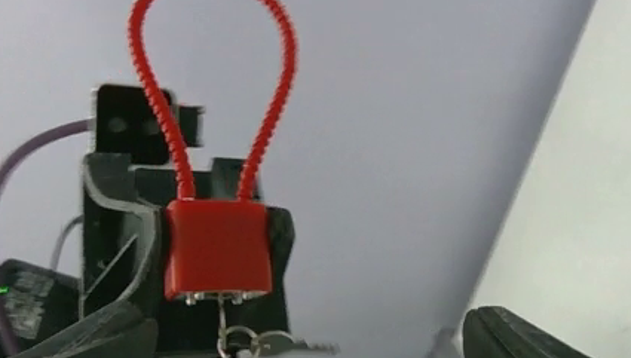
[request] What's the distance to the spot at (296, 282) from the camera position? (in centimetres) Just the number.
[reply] 77.9
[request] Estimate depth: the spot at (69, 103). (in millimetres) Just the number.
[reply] 717
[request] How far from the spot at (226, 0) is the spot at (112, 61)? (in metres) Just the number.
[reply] 0.142
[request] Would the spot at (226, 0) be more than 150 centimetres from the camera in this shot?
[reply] nope
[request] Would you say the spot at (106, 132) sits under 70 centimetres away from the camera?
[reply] yep
